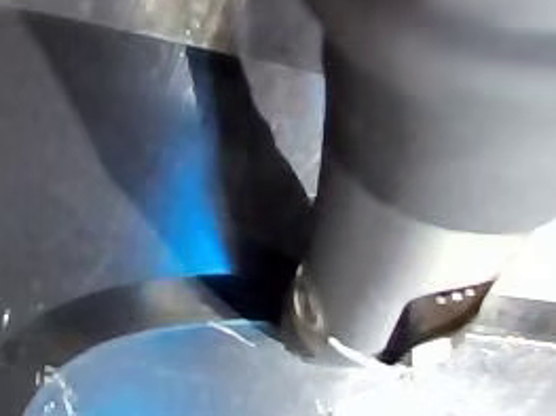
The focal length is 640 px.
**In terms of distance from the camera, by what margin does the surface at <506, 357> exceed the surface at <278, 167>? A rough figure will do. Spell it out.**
One inch.

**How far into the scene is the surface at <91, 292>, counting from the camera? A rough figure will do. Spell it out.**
Four inches.

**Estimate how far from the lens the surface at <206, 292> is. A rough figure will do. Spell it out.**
Four inches.

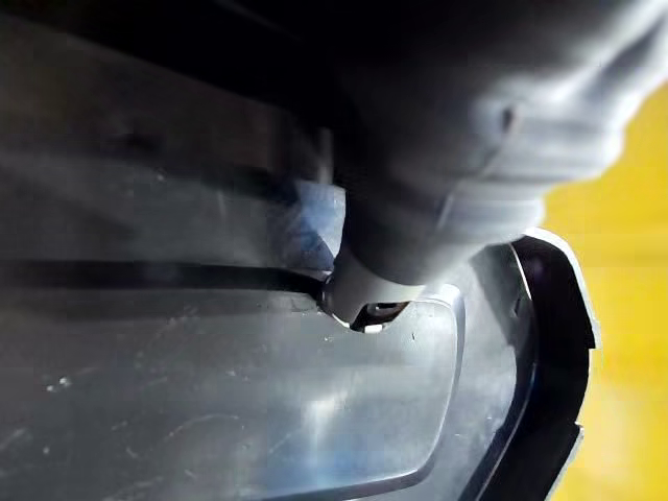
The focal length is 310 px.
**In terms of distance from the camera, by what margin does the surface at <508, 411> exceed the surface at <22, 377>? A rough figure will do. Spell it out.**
Five inches.

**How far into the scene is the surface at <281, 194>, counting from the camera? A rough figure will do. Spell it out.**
Five inches.

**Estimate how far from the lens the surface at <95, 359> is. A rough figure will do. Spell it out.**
Four inches.

